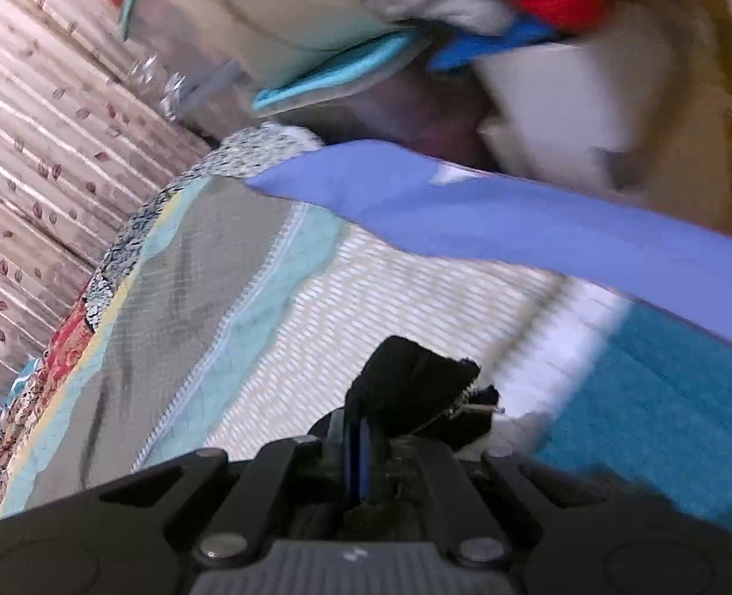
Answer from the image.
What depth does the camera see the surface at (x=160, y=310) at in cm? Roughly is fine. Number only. 64
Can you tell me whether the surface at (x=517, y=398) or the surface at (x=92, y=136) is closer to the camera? surface at (x=517, y=398)
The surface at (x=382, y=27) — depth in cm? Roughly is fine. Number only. 39
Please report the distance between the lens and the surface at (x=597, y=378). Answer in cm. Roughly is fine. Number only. 22
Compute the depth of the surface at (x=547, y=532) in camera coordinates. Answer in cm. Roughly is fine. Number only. 6
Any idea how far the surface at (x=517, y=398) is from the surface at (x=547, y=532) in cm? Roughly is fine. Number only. 20
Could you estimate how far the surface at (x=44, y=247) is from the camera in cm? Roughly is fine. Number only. 101
